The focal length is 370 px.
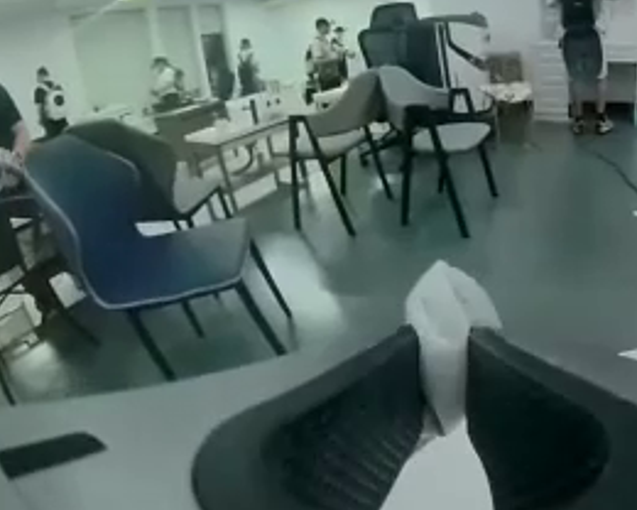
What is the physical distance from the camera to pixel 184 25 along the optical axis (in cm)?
489.3

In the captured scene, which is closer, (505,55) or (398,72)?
(398,72)

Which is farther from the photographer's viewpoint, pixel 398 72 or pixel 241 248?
pixel 398 72

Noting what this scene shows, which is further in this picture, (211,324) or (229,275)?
(211,324)

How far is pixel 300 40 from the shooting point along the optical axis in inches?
206.41

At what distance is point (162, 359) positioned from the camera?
1179 millimetres

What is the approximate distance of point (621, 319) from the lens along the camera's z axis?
3.370 ft

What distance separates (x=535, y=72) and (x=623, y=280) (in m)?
2.790

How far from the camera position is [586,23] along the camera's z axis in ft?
6.549

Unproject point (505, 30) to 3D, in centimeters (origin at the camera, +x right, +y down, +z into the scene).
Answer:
(191.7, -235.3, 307.2)

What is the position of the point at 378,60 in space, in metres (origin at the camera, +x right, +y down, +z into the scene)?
(0.352, -1.296, 2.243)

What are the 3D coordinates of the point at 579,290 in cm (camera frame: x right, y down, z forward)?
(95.8, 19.2, 120.5)

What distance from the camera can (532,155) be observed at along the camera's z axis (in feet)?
7.726

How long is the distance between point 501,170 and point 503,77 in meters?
1.575

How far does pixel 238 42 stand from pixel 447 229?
4.849 meters

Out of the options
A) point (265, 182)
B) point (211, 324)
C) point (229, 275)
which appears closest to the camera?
point (229, 275)

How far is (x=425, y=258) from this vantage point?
164.1 cm

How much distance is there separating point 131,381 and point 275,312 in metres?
0.598

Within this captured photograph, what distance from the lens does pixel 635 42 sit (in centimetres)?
230.9

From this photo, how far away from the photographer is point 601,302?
111.7 centimetres

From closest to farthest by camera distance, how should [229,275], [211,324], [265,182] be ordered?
[229,275]
[211,324]
[265,182]

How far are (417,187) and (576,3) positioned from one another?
2.037 meters

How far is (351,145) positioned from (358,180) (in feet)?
2.267
